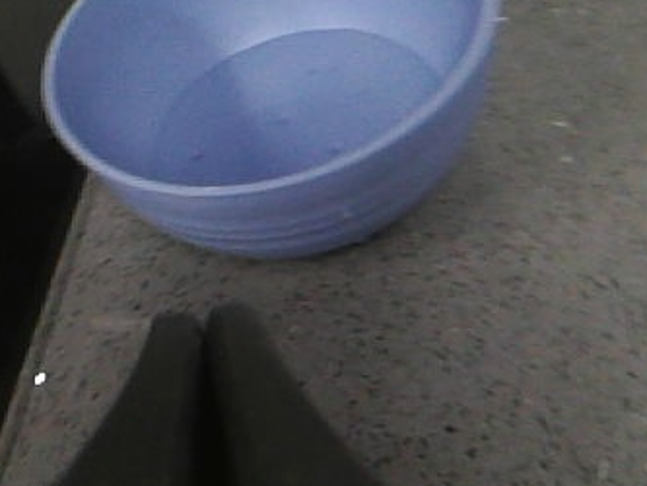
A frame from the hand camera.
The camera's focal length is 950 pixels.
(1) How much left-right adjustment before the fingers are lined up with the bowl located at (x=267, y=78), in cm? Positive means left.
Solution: -2.5
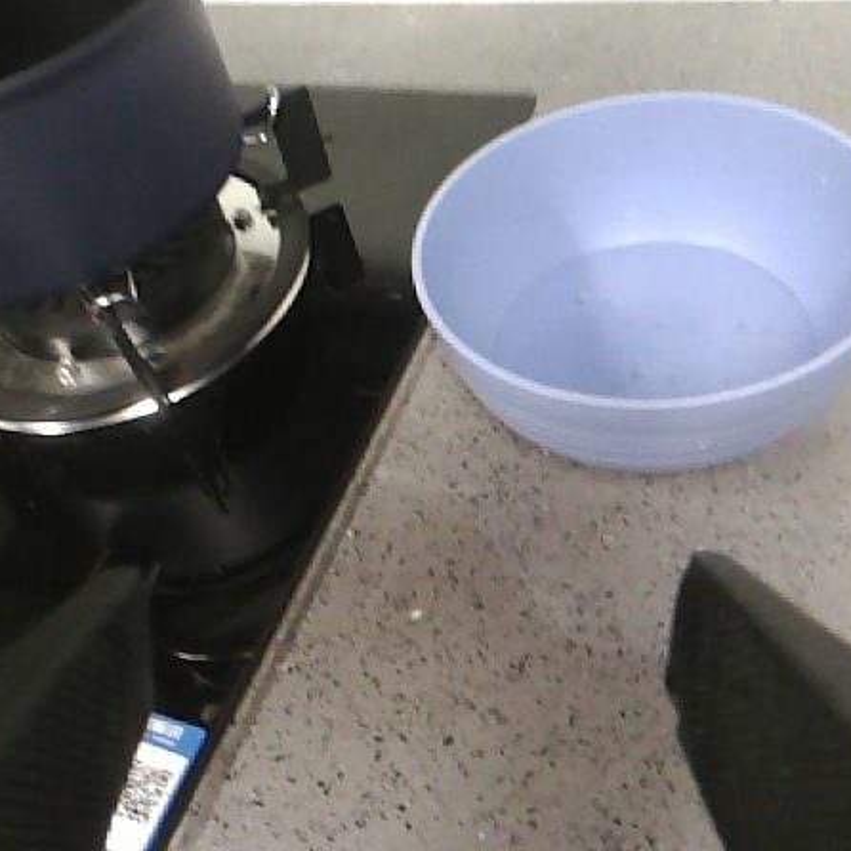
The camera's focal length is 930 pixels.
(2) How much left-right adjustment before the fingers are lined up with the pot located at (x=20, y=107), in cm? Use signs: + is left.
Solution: 11.9
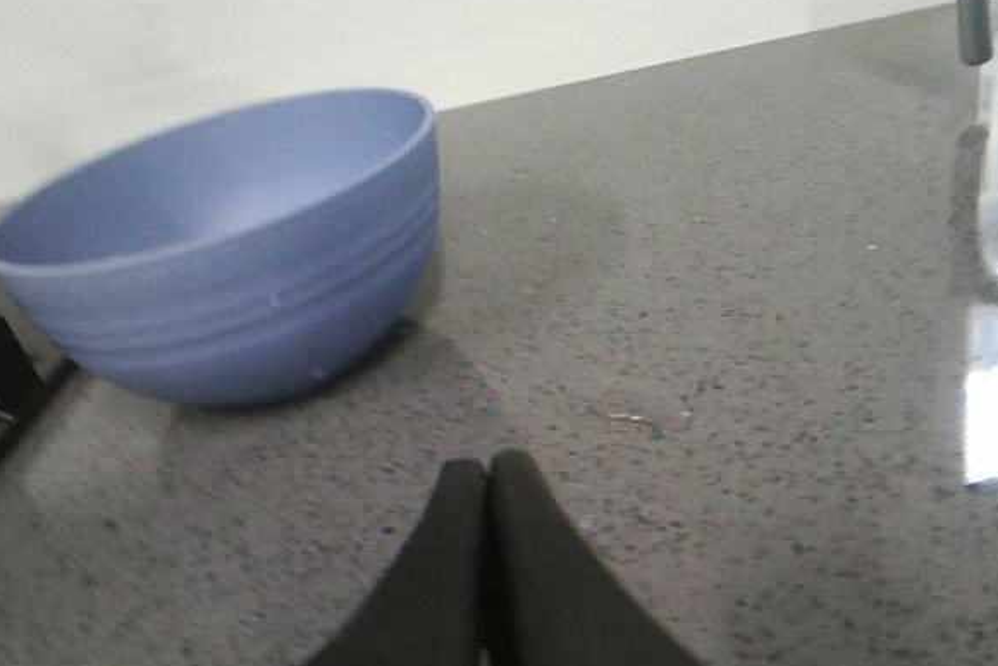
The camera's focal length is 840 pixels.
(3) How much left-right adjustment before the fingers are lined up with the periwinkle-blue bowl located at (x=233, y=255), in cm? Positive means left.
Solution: 6.7
